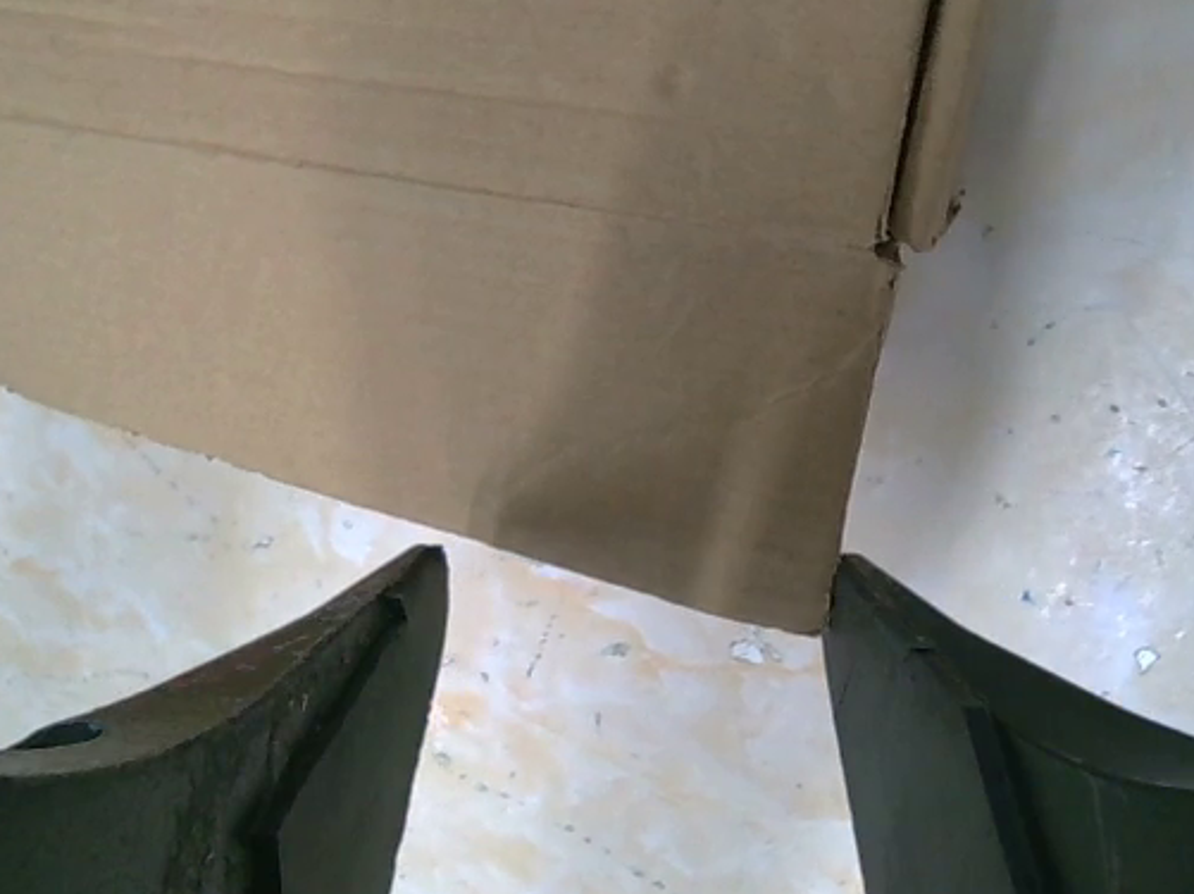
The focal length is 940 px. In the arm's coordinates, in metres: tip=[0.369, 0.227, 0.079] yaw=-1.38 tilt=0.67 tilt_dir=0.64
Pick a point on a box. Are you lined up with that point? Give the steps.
Box: at (473, 203)
Where the gripper would land if lowered vertically: (719, 468)
Gap right in the picture: about -0.016 m
Gap up in the picture: about 0.057 m
Picture right, in the arm's axes = (cos(yaw), sin(yaw)) = (cos(-1.38), sin(-1.38)) = (0.190, -0.982)
Picture up, in the arm's axes = (-sin(yaw), cos(yaw)) = (0.982, 0.190)
Move = gap right * picture right + gap up * picture up = -0.016 * (0.190, -0.982) + 0.057 * (0.982, 0.190) = (0.053, 0.027) m
New position = tip + move = (0.369, 0.227) + (0.053, 0.027) = (0.422, 0.254) m
Distance to move = sqrt(0.053^2 + 0.027^2) = 0.059 m
Lined up (within 0.02 m)? 0.059 >= 0.02, so no
